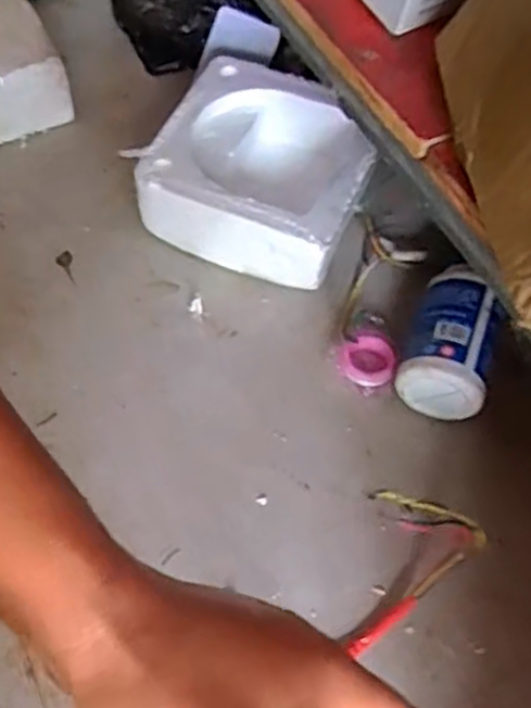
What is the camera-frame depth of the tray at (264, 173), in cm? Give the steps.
Opposite edges: (121, 151), (339, 238)
Physical size across the line of sight ≈ 23.3 cm
Apparent size = √((339 − 121)² + (238 − 151)²) = 235 px
Focal length ≈ 750 px
Distance from the camera = focal length × physical size ÷ apparent size = 750 × 23.3 ÷ 235 = 74.4 cm
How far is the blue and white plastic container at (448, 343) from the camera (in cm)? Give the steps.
Opposite edges: (475, 273), (427, 417)
Physical size across the line of sight ≈ 13.0 cm
Apparent size = √((475 − 427)² + (417 − 273)²) = 152 px
Distance from the camera = focal length × physical size ÷ apparent size = 750 × 13.0 ÷ 152 = 64.1 cm
